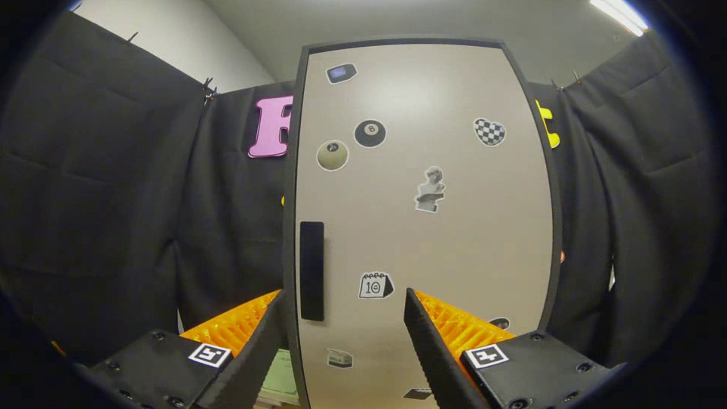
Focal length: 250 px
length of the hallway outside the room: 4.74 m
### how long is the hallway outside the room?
4.74 m

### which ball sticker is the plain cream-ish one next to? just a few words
the black billiard ball sticker

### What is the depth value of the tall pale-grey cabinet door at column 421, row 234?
28.6 centimeters

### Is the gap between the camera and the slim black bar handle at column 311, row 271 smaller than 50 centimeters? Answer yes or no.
Yes

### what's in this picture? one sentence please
a gripper with orange fingers is in front of a pale door with a black handle and several stickers, with dark curtains hung around it.

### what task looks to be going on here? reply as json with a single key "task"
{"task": "probably reaching for the cabinet door to open it"}

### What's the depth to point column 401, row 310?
27.8 centimeters

